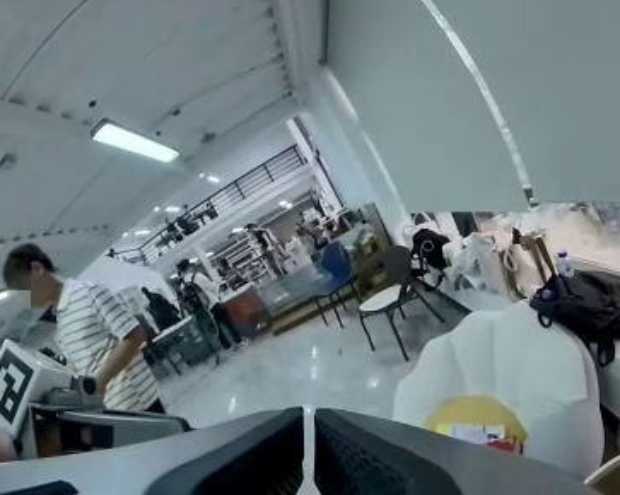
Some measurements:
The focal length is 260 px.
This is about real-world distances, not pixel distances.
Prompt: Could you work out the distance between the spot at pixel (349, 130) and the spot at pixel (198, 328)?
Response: Around 350 cm.

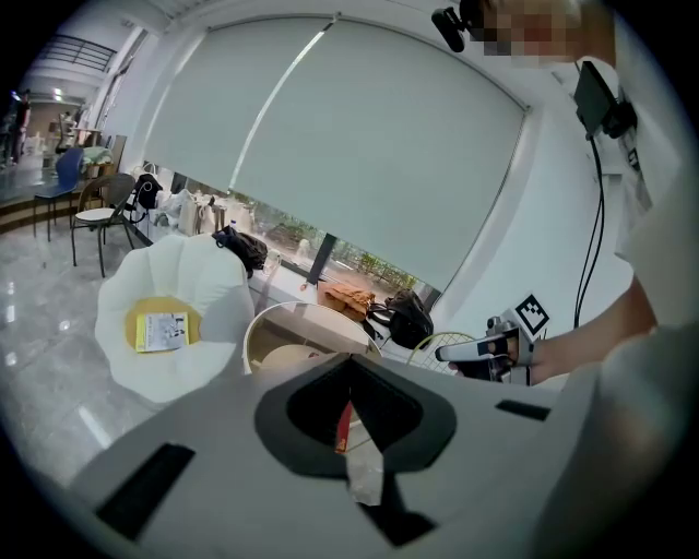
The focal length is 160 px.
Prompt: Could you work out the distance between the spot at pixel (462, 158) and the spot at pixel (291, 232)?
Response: Around 153 cm.

